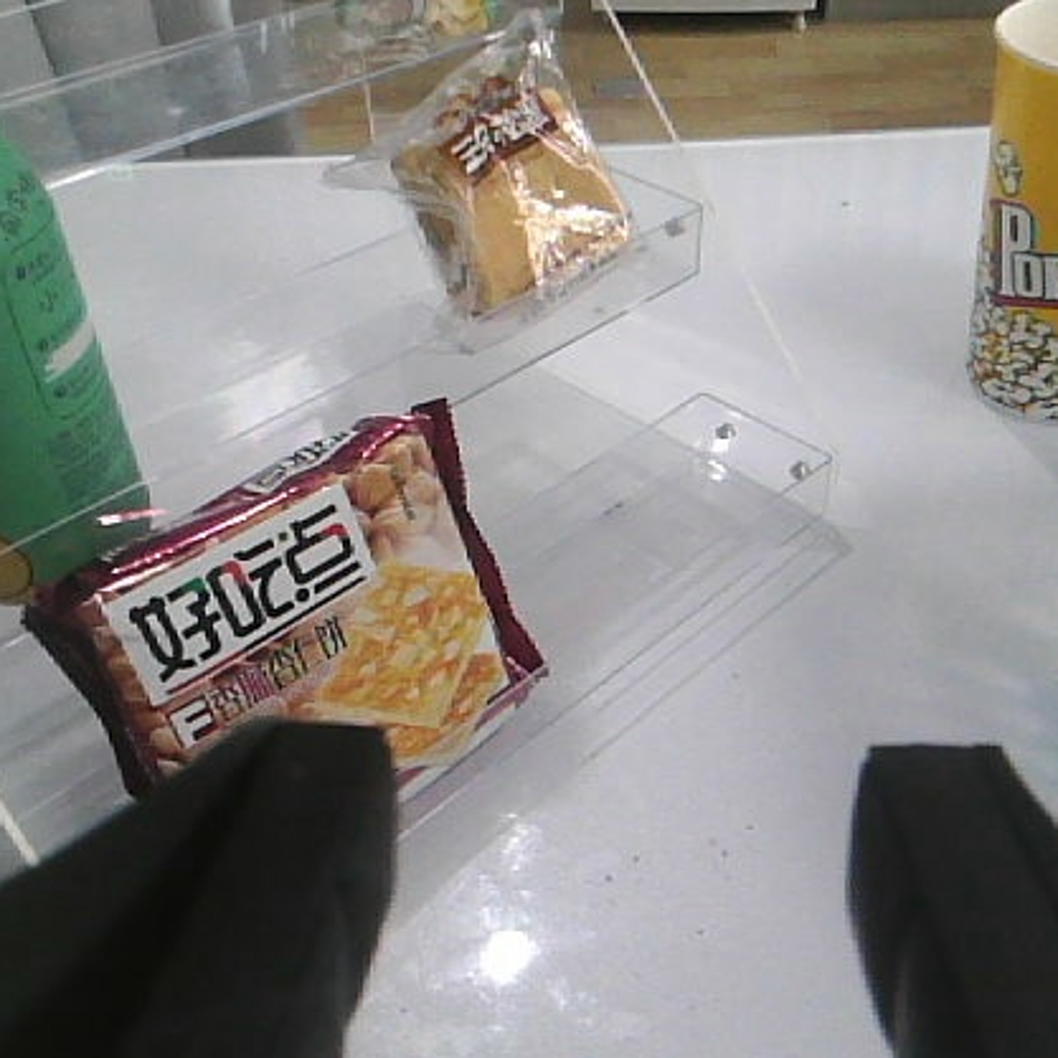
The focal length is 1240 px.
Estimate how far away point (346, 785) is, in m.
0.101
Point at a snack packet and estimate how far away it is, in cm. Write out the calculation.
Location: (331, 592)
Endpoints: (114, 749), (486, 546)
Size in pixels = sqrt((486 - 114)^2 + (749 - 546)^2) = 424 px
Physical size: about 13.9 cm
Distance = focal length * physical size / size in pixels = 1240 * 13.9 / 424 = 40.7 cm
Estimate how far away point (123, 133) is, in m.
0.406
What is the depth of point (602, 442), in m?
0.609
